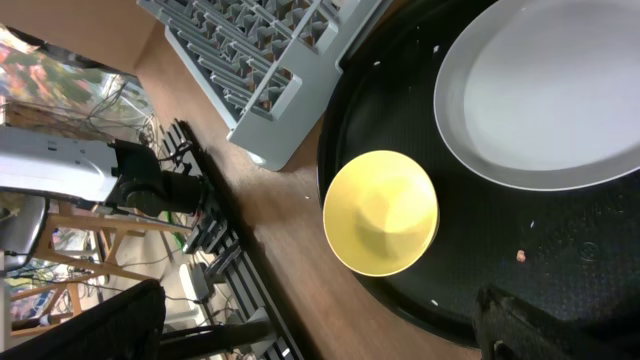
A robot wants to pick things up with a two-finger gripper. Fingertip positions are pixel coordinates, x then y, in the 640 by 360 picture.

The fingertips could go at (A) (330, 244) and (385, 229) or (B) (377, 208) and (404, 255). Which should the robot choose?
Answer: A

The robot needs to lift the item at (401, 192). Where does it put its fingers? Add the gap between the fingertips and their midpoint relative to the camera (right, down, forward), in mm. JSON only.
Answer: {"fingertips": [[383, 288], [386, 229]], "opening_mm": 58, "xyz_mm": [69, 80, 328]}

